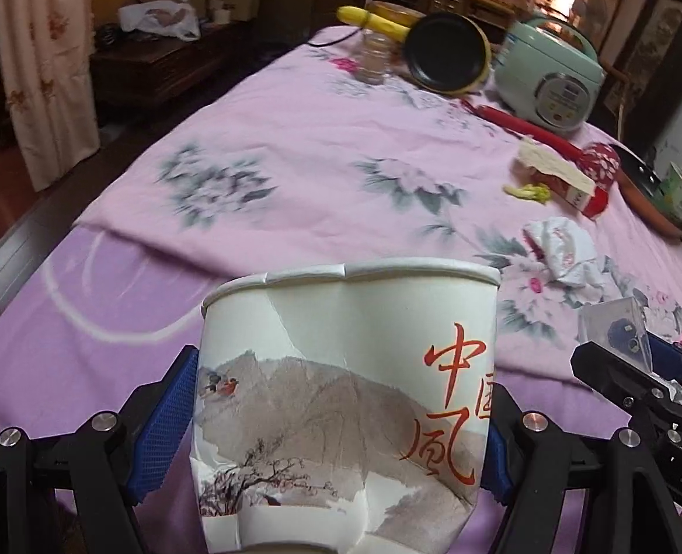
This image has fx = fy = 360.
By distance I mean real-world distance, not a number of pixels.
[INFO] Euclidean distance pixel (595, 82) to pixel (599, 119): 65.3in.
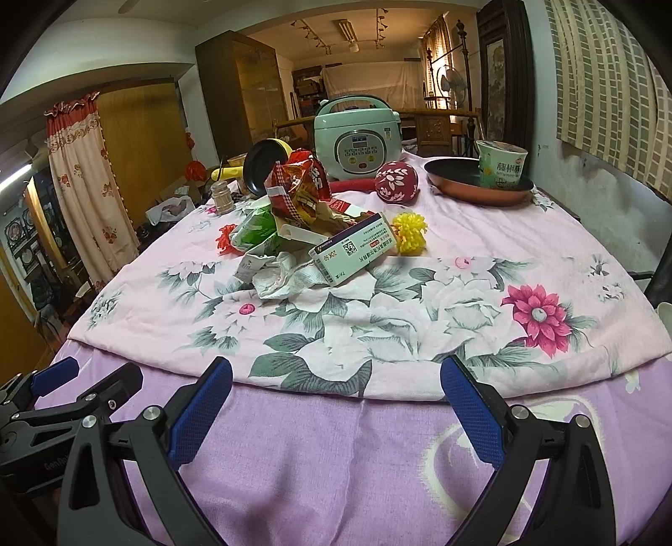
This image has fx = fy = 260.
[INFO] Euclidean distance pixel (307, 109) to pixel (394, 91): 69.0in.
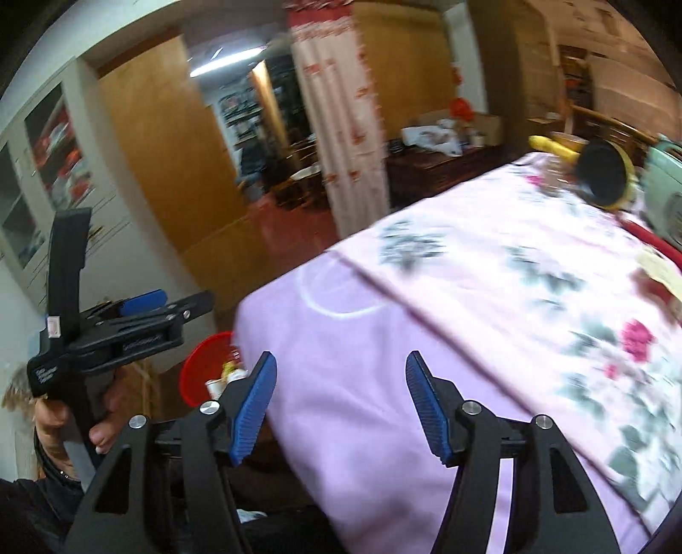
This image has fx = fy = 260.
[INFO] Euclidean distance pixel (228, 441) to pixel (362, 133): 74.9in.
